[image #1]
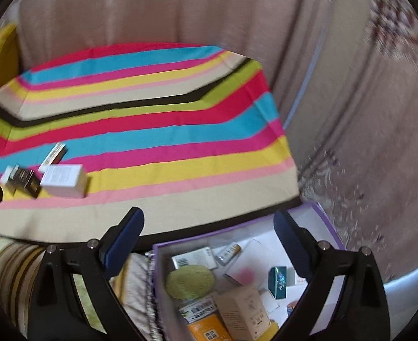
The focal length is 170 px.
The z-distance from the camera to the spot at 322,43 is 365 mm.
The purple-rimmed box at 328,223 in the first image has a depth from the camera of 250 mm.
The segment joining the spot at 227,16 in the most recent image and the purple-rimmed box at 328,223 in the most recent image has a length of 662 mm.
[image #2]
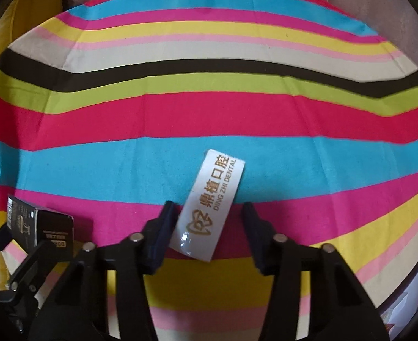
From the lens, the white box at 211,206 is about 111 mm away.
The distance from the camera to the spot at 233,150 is 148 mm.
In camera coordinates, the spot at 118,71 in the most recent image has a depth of 203 mm.
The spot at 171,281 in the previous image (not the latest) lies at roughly 213 mm from the camera.
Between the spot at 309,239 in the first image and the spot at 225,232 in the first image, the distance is 168 mm.
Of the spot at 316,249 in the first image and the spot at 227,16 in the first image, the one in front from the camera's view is the spot at 316,249 in the first image.
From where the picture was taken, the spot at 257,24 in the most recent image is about 239 mm away.
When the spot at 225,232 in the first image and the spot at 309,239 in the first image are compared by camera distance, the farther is the spot at 225,232 in the first image.
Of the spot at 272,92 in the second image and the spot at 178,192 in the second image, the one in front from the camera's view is the spot at 178,192 in the second image.
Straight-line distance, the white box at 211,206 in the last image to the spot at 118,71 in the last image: 244 mm.
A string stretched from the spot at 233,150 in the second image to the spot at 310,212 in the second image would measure 89 mm.
